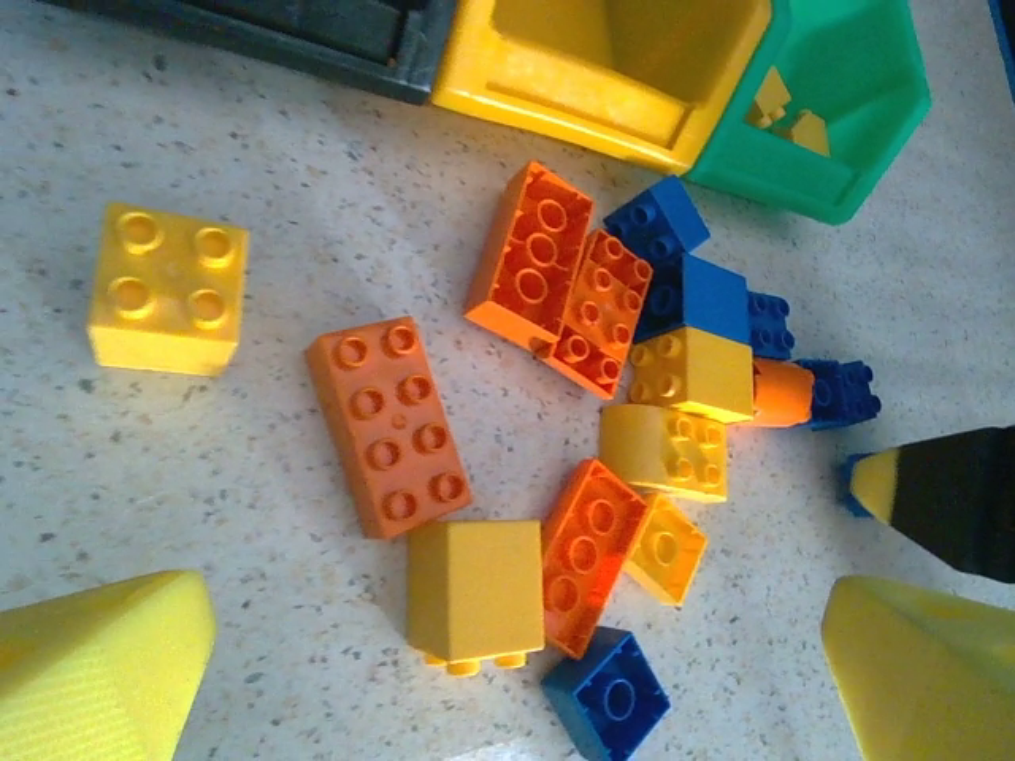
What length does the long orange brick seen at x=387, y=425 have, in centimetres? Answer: Best guess, 6.2 centimetres.
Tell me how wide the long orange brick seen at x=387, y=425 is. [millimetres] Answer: My estimate is 34 millimetres.
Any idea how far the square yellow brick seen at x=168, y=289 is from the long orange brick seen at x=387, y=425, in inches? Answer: It's about 2.8 inches.
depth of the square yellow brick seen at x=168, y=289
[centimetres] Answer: About 14.5 centimetres.
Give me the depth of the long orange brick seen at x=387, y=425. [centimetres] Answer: I'd say 18.7 centimetres.
